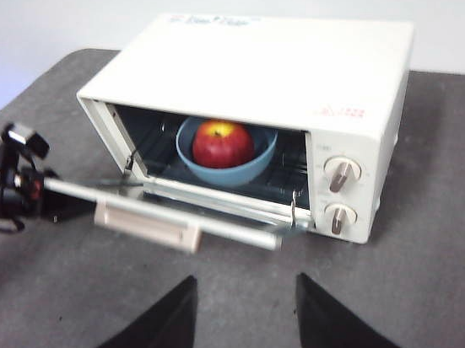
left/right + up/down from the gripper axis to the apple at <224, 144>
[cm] Move 2.5cm to the left and 3.3cm down.
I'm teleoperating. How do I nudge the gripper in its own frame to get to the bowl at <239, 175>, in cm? It's 0.7cm to the left, 7.2cm down and 33.6cm forward.
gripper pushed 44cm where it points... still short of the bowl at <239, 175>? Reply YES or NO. NO
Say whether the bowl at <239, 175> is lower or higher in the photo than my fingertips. In the photo, the bowl at <239, 175> appears higher than the fingertips.
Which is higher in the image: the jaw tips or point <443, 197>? Point <443, 197> is higher in the image.
